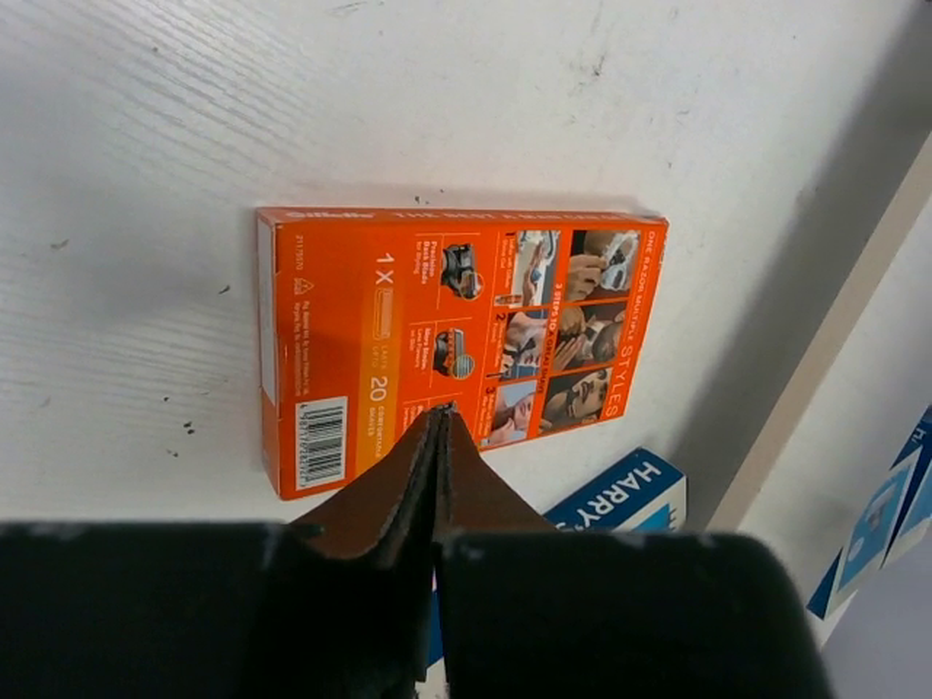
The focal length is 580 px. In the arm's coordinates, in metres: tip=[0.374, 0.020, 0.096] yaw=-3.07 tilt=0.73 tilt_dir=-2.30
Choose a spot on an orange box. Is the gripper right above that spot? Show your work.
Orange box: pixel (399, 312)
Where the gripper would land: (357, 347)
Offset right in the picture ≈ 0.017 m
Offset up in the picture ≈ 0.010 m
Picture right, in the arm's axes = (cos(yaw), sin(yaw)) = (cos(-3.07), sin(-3.07)) = (-0.997, -0.072)
Picture up, in the arm's axes = (-sin(yaw), cos(yaw)) = (0.072, -0.997)
Move = offset right × picture right + offset up × picture up = 0.017 × (-0.997, -0.072) + 0.010 × (0.072, -0.997) = (-0.016, -0.011) m
Target = tip + move = (0.374, 0.020) + (-0.016, -0.011) = (0.358, 0.009) m
Length of the move = √((-0.016)² + (-0.011)²) = 0.019 m
Lined up (within 0.02 m)? 0.019 < 0.02, so yes
